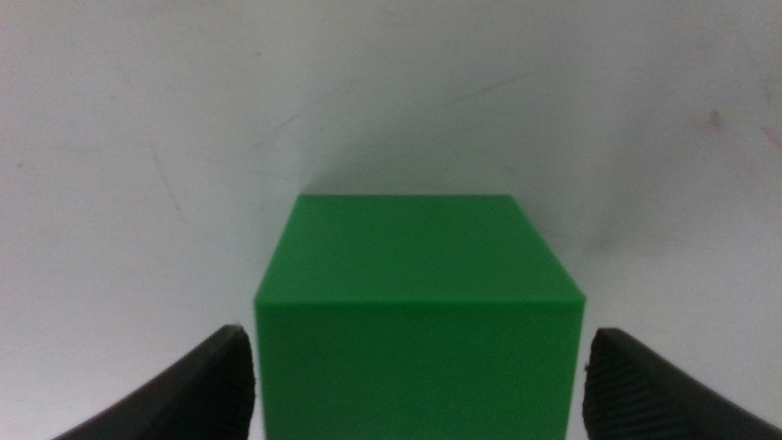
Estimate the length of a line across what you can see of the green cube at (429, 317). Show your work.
Actual size ≈ 5.8 cm
Opposite edges: (257, 317), (581, 317)
Apparent size = 581 − 257 = 324 px
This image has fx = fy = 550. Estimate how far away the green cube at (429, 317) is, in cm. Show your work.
Depth = focal length × actual size ÷ apparent size = 550 × 5.8 ÷ 324 = 9.8 cm
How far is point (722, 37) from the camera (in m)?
0.126
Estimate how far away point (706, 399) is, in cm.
8.7
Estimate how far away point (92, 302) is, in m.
0.143
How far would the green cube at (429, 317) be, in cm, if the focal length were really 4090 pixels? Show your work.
Depth = focal length × actual size ÷ apparent size = 4090 × 5.8 ÷ 324 = 73.2 cm
